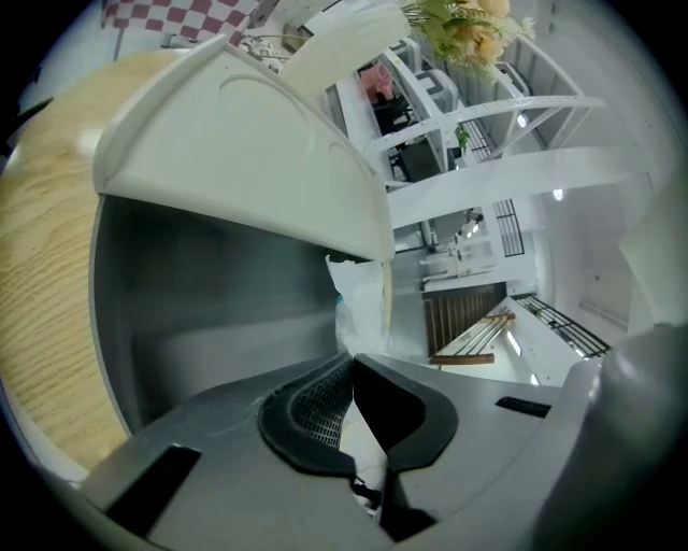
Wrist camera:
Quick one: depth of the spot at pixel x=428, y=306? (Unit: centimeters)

290.2 cm

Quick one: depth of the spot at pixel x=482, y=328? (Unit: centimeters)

339.3 cm

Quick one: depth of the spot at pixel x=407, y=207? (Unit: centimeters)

106.5 cm

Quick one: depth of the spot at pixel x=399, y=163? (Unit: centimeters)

123.6 cm

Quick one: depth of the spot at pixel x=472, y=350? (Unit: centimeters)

273.3 cm

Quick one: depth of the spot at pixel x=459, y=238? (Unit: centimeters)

505.0 cm

